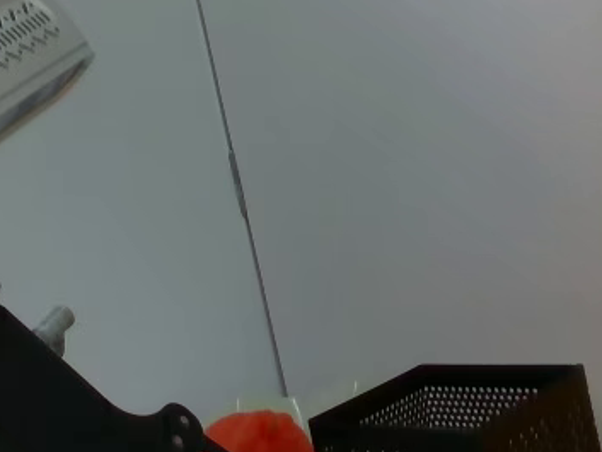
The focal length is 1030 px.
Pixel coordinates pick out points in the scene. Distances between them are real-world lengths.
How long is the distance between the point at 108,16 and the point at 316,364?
29.4 centimetres

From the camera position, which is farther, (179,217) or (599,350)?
(179,217)

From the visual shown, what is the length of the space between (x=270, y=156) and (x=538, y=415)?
364mm

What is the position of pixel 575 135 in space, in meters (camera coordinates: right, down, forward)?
(0.143, -0.048, 0.553)

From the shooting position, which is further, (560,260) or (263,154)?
(263,154)

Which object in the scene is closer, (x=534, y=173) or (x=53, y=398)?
(x=53, y=398)

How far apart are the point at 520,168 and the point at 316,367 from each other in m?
0.21

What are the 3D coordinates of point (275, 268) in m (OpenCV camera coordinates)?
(-0.017, 0.029, 0.704)

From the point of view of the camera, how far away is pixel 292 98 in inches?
26.10

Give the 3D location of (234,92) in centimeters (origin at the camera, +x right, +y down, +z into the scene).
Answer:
(-4.5, -9.0, 69.2)

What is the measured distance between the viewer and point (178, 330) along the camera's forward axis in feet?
2.54

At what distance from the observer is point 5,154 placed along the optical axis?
0.85 meters

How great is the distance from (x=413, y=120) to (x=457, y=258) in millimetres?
85

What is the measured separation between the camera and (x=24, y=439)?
35.6cm

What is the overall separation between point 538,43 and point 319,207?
0.18 meters

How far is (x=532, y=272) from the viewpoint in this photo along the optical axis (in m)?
0.59

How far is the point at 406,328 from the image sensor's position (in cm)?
64.8

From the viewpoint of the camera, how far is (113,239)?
0.80 metres

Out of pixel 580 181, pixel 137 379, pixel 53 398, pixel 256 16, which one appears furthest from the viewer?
pixel 137 379

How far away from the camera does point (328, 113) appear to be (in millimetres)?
648

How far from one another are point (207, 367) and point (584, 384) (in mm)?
426

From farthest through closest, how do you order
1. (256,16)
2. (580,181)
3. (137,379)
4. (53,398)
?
1. (137,379)
2. (256,16)
3. (580,181)
4. (53,398)

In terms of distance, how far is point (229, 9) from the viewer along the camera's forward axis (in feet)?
2.23
